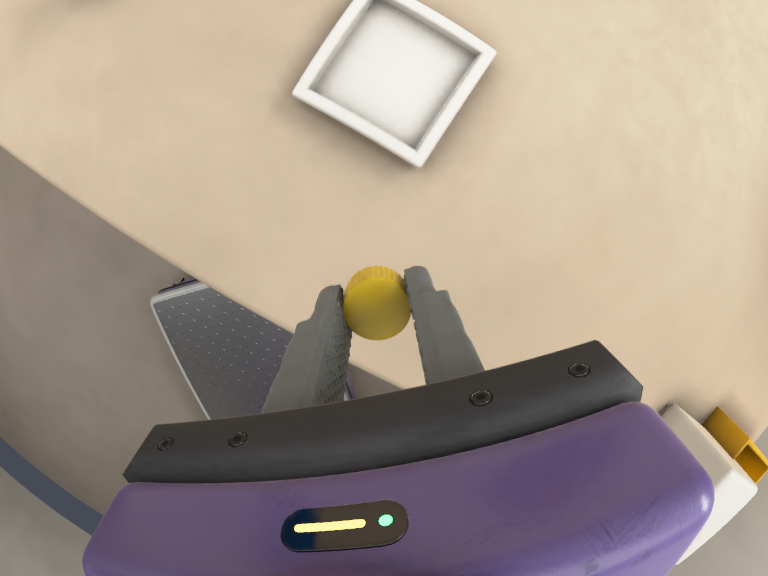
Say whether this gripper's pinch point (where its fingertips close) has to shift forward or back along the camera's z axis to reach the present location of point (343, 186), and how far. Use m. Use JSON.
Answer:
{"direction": "forward", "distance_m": 0.097}

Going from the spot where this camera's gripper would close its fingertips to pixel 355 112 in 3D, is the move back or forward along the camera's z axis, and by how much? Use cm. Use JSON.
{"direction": "forward", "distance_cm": 6.9}

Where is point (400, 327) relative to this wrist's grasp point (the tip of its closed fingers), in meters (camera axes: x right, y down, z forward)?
(0.011, 0.013, -0.014)

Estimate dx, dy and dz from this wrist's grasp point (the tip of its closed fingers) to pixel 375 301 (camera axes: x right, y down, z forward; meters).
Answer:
(-0.001, 0.001, -0.019)

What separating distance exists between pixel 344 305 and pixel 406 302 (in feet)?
0.092

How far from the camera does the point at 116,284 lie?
1145 millimetres

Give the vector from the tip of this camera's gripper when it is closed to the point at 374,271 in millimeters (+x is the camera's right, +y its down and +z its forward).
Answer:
(-1, -13, -14)

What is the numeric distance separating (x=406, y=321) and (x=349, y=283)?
0.109 feet

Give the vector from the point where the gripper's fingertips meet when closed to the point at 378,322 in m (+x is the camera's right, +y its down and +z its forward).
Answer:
(0.001, 0.011, -0.015)

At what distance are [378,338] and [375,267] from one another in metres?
0.034

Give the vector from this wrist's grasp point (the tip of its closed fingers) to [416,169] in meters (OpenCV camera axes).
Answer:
(0.029, -0.098, 0.093)

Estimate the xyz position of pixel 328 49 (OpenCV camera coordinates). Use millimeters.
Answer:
(-39, -169, 223)

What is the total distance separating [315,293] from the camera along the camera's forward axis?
1.033ft

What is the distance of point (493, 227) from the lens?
29.7 centimetres

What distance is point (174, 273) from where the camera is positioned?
1137 millimetres

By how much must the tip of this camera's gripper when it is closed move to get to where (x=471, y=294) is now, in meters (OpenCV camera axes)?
(0.080, 0.001, 0.132)

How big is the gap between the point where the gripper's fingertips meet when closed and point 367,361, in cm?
16.8

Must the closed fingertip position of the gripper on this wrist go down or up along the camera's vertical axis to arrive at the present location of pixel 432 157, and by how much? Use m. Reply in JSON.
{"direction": "up", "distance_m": 0.107}

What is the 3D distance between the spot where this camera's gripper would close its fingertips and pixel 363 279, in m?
0.024

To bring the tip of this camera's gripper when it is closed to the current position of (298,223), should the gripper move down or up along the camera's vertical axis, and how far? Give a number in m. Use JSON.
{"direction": "up", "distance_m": 0.057}
